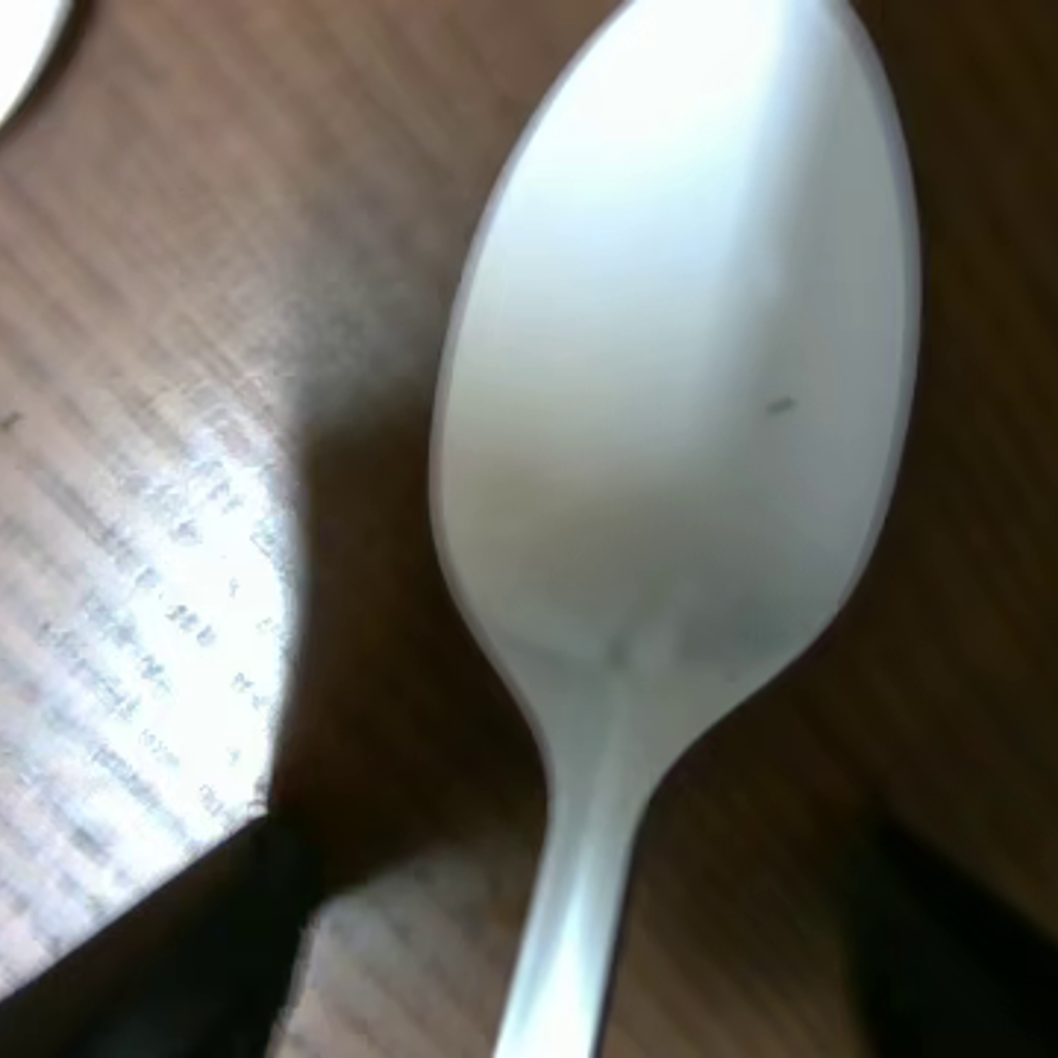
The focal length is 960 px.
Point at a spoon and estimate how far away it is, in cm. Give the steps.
Location: (677, 383)
Opposite edges: (436, 491), (866, 559)
Span in pixels = √((866 − 436)² + (559 − 491)²) = 435 px
True span ≈ 3.9 cm
Depth = focal length × true span / span in pixels = 960 × 3.9 / 435 = 8.6 cm
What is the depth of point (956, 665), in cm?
9.1
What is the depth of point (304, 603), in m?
0.089
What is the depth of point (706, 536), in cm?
8.6
